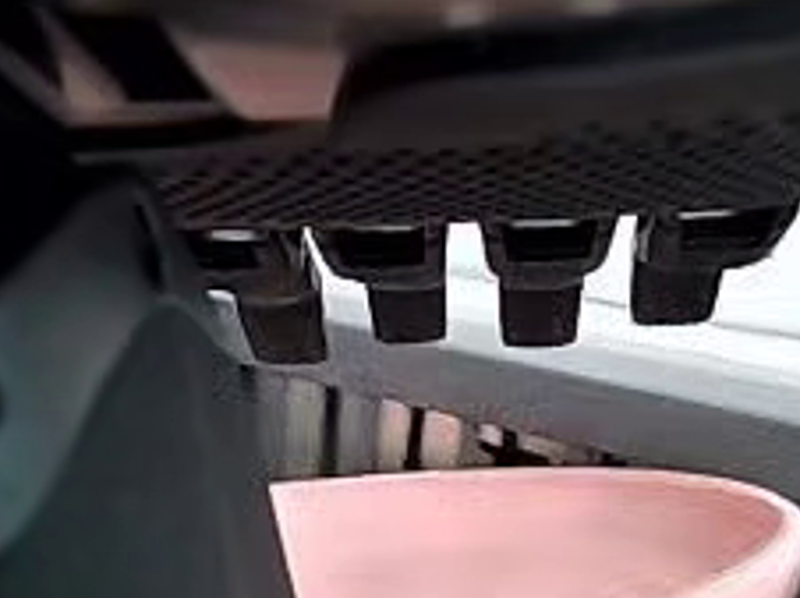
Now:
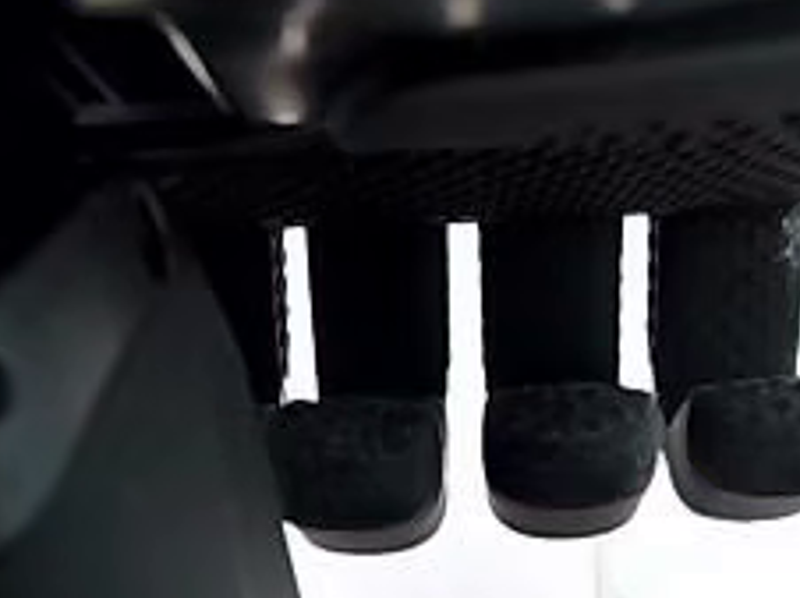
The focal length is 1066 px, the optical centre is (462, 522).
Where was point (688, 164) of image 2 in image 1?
on the gripper
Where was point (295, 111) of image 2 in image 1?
on the gripper
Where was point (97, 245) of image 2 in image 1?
on the gripper
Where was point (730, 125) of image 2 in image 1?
on the gripper
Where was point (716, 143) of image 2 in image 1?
on the gripper
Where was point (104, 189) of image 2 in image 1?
on the gripper
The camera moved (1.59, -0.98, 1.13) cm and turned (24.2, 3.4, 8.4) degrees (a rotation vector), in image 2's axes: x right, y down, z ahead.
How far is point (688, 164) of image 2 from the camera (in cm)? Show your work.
Match in image 1: it moves with the camera, so can't triangulate
Depth by eye ≈ 8.6 cm
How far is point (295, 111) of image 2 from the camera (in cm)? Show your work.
Match in image 1: it moves with the camera, so can't triangulate
Depth by eye ≈ 5.9 cm
